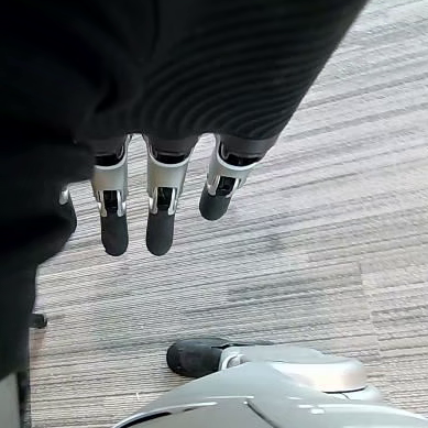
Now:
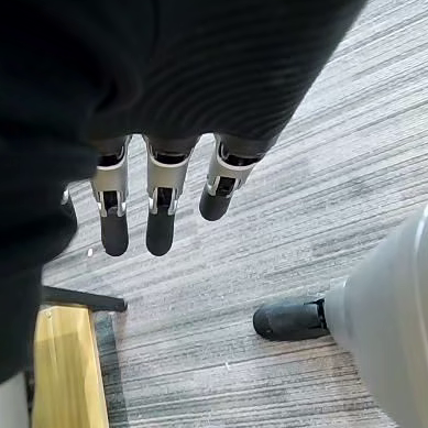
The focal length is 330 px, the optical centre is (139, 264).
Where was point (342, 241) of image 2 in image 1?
[254, 290]
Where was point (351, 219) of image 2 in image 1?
[264, 271]
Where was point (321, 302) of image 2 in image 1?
[226, 348]
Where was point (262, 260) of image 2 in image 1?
[183, 296]
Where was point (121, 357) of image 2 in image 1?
[33, 375]
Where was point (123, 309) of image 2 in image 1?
[42, 325]
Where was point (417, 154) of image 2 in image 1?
[327, 222]
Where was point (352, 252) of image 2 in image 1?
[261, 302]
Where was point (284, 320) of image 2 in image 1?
[194, 359]
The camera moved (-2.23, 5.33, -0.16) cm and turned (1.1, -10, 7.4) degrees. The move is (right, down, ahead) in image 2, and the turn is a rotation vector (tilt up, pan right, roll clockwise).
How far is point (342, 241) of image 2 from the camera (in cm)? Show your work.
In image 1: (254, 290)
Lens distortion: small
Corrected for the turn = (254, 290) rotated by (-1.1, 10, -7.4) degrees = (327, 279)
Shift in y = 279 - 241 = 38 px
Pixels from centre = 279 - 264 = 15 px
Depth = (focal length × move down - pixels from centre × move ahead) / shift = (330 × 5.33 - 15 × (-0.16)) / 38 = (1758.9 - (-2.4)) / 38 = 1761.3 / 38 = 46.4 cm
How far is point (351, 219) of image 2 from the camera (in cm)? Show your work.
In image 1: (264, 271)
Lens distortion: small
Corrected for the turn = (264, 271) rotated by (-1.1, 10, -7.4) degrees = (335, 257)
Shift in y = 257 - 219 = 38 px
Pixels from centre = 257 - 264 = -7 px
Depth = (focal length × move down - pixels from centre × move ahead) / shift = (330 × 5.33 - (-7) × (-0.16)) / 38 = (1758.9 - 1.12) / 38 = 1757.78 / 38 = 46.3 cm
